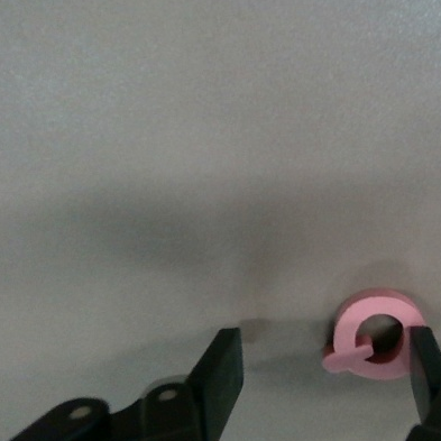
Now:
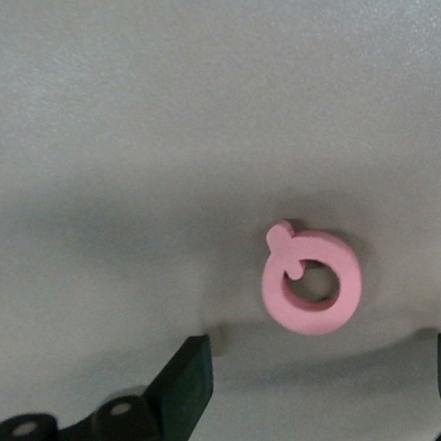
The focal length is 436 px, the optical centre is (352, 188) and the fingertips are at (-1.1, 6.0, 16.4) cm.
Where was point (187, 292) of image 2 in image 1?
[221, 287]
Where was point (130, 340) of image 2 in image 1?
[166, 333]
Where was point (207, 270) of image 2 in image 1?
[237, 270]
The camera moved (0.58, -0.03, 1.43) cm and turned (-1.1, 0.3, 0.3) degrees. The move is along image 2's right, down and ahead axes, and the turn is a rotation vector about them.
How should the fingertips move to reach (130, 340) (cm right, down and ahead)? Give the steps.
In image 1: (166, 333)
Lens distortion: small
With the camera's turn undone = (166, 333) rotated by (1.1, -0.3, -0.3) degrees = (165, 325)
Disparity in x = 165 - 130 = 35 px
Pixels from centre = 165 - 352 = -187 px
Depth = (focal length * move right - pixels from centre * move ahead) / disparity = (436 * 0.58 - (-187) * 1.43) / 35 = (252.88 - (-267.41)) / 35 = 520.29 / 35 = 14.9 cm
Right of the camera: about -7.7 cm
Down from the camera: about 5.3 cm
Offset = (right, down, depth) - fingertips = (-7.7, 5.3, 14.9) - (-1.1, 6.0, 16.4) = (-6.6, -0.7, -1.5) cm
Is that point where the fingertips would close? no
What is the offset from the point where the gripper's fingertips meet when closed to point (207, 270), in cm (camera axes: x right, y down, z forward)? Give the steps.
In image 1: (237, 270)
Lens distortion: small
With the camera's turn undone = (237, 270) rotated by (1.1, -0.3, -0.3) degrees = (235, 262)
Disparity in x = 235 - 207 = 28 px
Pixels from centre = 235 - 352 = -117 px
Depth = (focal length * move right - pixels from centre * move ahead) / disparity = (436 * 0.58 - (-117) * 1.43) / 28 = (252.88 - (-167.31)) / 28 = 420.19 / 28 = 15.0 cm
Right of the camera = (x - centre x) * depth / focal length = (207 - 352) * 15.0 / 436 = -5.0 cm
Down from the camera = (y - centre y) * depth / focal length = (270 - 188) * 15.0 / 436 = 2.8 cm
Offset = (right, down, depth) - fingertips = (-5.0, 2.8, 15.0) - (-1.1, 6.0, 16.4) = (-3.9, -3.2, -1.4) cm
Is that point where the fingertips would close? no
